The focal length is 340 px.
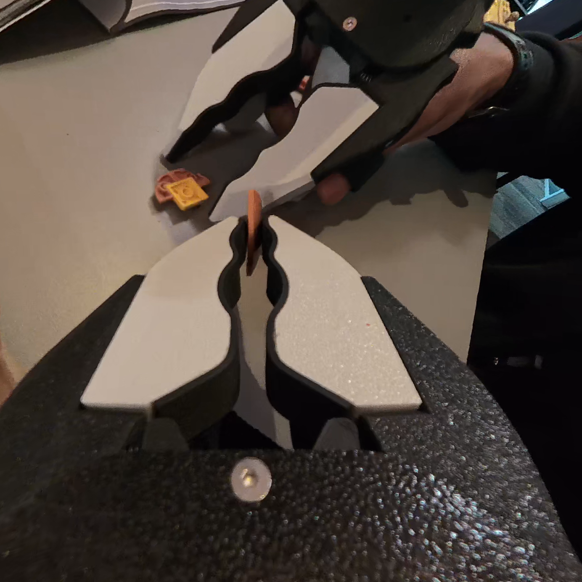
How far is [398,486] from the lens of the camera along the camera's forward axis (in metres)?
0.054

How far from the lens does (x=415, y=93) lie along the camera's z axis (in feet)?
0.453

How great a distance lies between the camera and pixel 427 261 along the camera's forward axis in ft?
0.880

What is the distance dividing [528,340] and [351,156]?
20.0cm

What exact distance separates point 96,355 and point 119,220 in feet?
0.324

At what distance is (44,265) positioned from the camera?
0.126m

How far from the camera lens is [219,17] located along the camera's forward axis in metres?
0.236

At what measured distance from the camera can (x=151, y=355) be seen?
0.234ft

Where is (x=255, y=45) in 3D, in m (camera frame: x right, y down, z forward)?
(-0.017, -0.117, 0.146)

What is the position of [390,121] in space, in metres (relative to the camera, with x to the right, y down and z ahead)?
(0.041, -0.073, 0.141)

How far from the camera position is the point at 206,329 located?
0.255ft

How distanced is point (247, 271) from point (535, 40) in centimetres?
30.9

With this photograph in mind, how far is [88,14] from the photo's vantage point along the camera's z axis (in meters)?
0.171

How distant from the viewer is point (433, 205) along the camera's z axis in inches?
11.89

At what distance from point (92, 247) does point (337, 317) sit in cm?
11.3

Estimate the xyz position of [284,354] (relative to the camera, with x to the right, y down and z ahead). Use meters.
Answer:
(-0.002, 0.013, 0.074)

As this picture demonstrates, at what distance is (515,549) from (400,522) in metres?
0.015
